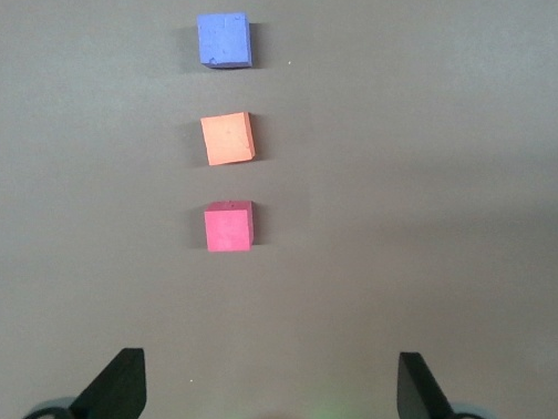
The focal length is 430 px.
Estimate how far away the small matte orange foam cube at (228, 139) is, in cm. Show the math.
Physical size ≈ 6.1 cm
Edge pixels: (225, 115), (231, 162)
Apparent size = √((231 - 225)² + (162 - 115)²) = 47 px
Depth = focal length × physical size / apparent size = 430 × 6.1 / 47 = 55.8 cm
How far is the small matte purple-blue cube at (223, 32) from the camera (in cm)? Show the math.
Physical size ≈ 6.5 cm
Edge pixels: (222, 13), (226, 67)
Apparent size = √((226 - 222)² + (67 - 13)²) = 54 px
Depth = focal length × physical size / apparent size = 430 × 6.5 / 54 = 51.8 cm
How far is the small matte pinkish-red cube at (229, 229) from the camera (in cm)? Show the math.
Physical size ≈ 7.3 cm
Edge pixels: (229, 201), (229, 251)
Apparent size = 251 - 201 = 50 px
Depth = focal length × physical size / apparent size = 430 × 7.3 / 50 = 62.8 cm
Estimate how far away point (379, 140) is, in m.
0.632
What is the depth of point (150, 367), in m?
0.714
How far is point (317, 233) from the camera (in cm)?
66.4
